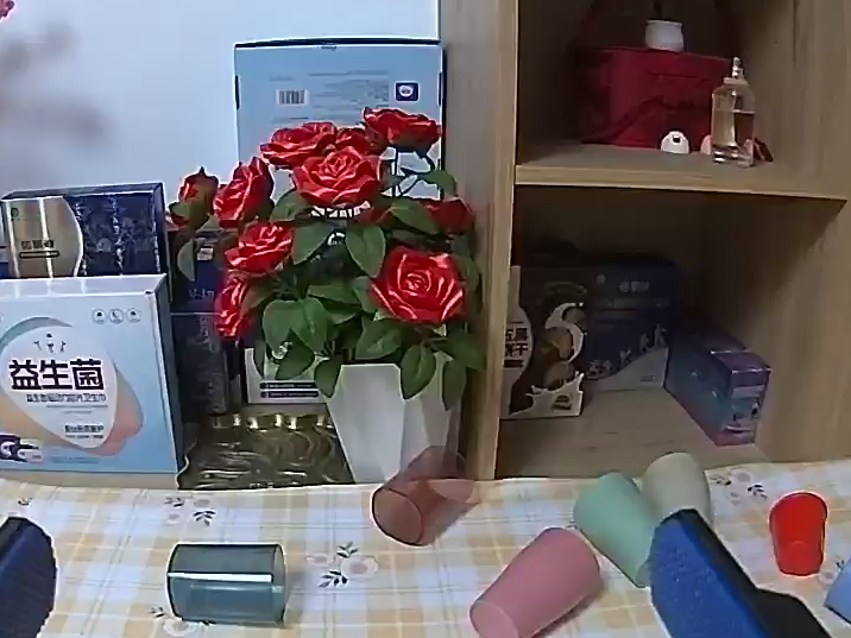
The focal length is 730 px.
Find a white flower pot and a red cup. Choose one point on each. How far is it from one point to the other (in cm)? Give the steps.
White flower pot: at (380, 428), depth ≈ 75.7 cm
Red cup: at (796, 524), depth ≈ 60.4 cm
Gap across the image ≈ 42.0 cm
Depth gap = 75.7 − 60.4 = 15.3 cm
Total distance = √(gap across the image² + depth gap²) = √(42.0² + 15.3²) = 44.7 cm
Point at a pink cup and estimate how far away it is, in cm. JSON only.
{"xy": [552, 578], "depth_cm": 55.8}
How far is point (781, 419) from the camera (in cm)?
82.9
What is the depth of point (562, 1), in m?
0.916
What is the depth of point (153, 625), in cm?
58.0
